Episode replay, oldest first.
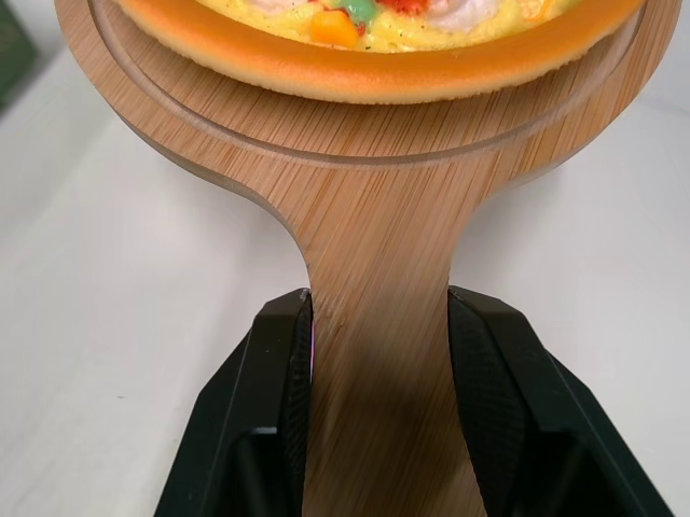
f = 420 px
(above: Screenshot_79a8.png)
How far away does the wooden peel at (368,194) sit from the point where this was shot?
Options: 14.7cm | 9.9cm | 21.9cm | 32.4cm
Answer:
9.9cm
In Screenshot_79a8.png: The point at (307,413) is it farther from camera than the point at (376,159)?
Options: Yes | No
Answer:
No
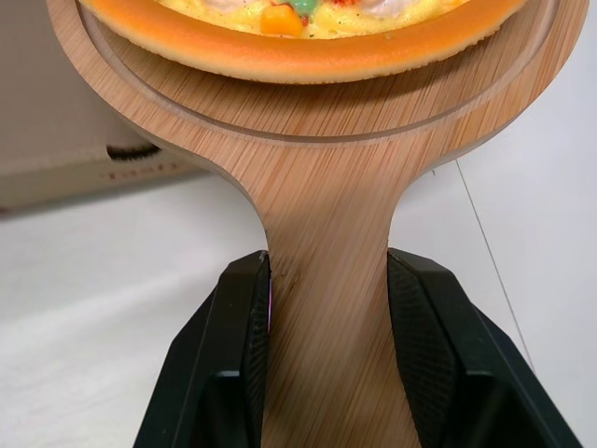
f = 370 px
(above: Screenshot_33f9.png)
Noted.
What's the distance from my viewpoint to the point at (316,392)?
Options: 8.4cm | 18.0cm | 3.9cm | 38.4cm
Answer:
8.4cm
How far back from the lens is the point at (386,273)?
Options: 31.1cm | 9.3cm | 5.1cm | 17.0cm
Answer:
9.3cm
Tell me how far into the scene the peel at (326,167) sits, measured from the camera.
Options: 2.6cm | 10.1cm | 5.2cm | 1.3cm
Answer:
10.1cm
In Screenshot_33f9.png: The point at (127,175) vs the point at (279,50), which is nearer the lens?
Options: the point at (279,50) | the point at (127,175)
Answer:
the point at (279,50)
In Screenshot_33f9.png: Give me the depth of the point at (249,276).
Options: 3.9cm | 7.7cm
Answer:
7.7cm
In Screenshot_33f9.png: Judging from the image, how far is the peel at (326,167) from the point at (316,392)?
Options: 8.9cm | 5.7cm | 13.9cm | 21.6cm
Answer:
5.7cm
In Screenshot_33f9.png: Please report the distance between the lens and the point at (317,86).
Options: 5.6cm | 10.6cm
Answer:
10.6cm
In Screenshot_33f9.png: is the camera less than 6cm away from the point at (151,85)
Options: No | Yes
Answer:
No
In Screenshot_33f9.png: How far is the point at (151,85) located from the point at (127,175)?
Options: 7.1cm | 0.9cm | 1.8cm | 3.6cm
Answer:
7.1cm
